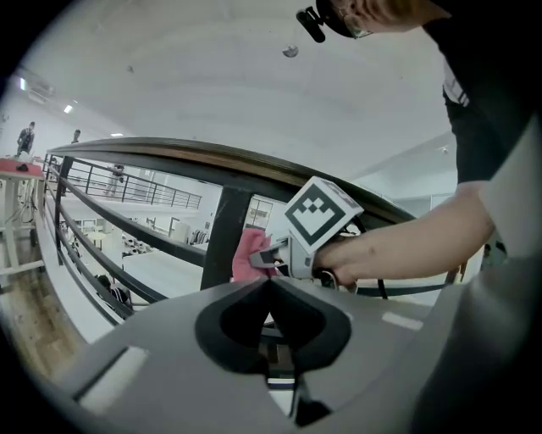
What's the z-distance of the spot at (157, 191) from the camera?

about 3.77 m

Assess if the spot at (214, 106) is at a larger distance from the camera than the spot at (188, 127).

nope

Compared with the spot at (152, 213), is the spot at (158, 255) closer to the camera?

yep

